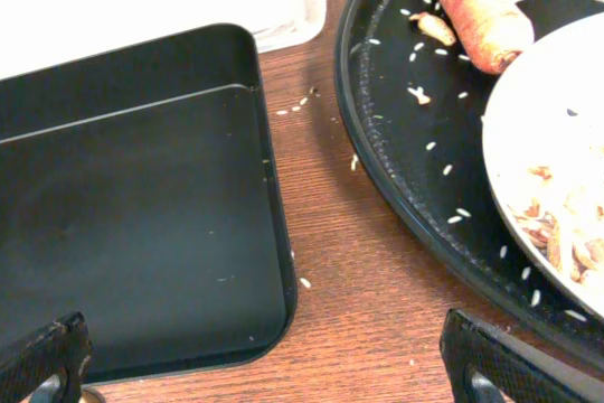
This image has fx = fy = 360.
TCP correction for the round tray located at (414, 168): right: 7.8 centimeters, up: 0.4 centimeters
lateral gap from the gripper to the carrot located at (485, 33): right: 11.7 centimeters
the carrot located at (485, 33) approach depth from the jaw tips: 14.2 centimeters
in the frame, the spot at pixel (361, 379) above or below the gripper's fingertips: below
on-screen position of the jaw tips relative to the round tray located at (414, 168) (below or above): below
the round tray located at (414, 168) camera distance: 19.1 centimeters
